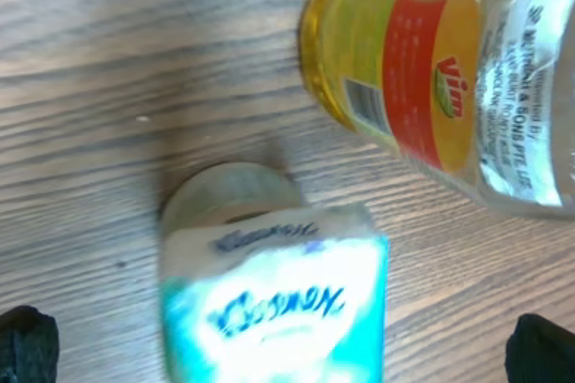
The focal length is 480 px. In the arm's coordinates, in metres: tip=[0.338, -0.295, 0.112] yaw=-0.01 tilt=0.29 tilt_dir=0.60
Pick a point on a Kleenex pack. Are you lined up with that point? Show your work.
Kleenex pack: at (274, 277)
Going straight down, the gripper lands at: (267, 317)
Gap right in the image ≈ 0.002 m
Gap up in the image ≈ 0.008 m
Image right, in the arm's axes = (cos(yaw), sin(yaw)) = (cos(-0.01), sin(-0.01)) = (1.000, -0.010)
Image up, in the arm's axes = (-sin(yaw), cos(yaw)) = (0.010, 1.000)
Move = gap right · image right + gap up · image up = 0.002 · (1.000, -0.010) + 0.008 · (0.010, 1.000) = (0.002, 0.008) m
Goal = tip + move = (0.338, -0.295) + (0.002, 0.008) = (0.340, -0.287) m
Distance to move = √(0.002² + 0.008²) = 0.008 m
Lined up (within 0.02 m)? 0.008 < 0.02, so yes
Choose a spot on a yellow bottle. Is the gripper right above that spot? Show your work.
Yellow bottle: at (470, 53)
Going straight down, the gripper lands at: (267, 317)
Gap right in the image ≈ 0.039 m
Gap up in the image ≈ 0.054 m
Image right, in the arm's axes = (cos(yaw), sin(yaw)) = (cos(-0.01), sin(-0.01)) = (1.000, -0.010)
Image up, in the arm's axes = (-sin(yaw), cos(yaw)) = (0.010, 1.000)
Move = gap right · image right + gap up · image up = 0.039 · (1.000, -0.010) + 0.054 · (0.010, 1.000) = (0.040, 0.054) m
Goal = tip + move = (0.338, -0.295) + (0.040, 0.054) = (0.378, -0.241) m
Distance to move = √(0.040² + 0.054²) = 0.067 m
Lined up (within 0.02 m)? 0.067 ≥ 0.02, so no
